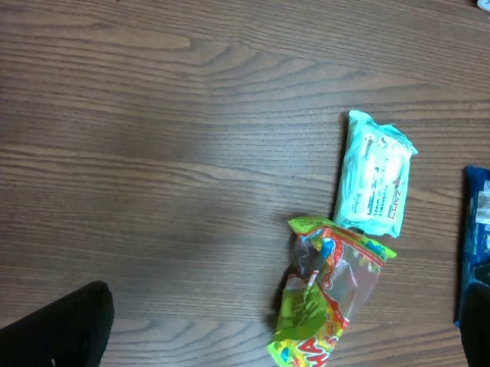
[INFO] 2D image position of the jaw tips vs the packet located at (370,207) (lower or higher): Lower
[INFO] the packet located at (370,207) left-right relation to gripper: Right
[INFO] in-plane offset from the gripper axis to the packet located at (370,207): Right by 9.1 centimeters and down by 9.9 centimeters
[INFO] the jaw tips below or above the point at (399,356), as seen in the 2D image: Above
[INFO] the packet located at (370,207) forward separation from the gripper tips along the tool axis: 22.5 centimeters
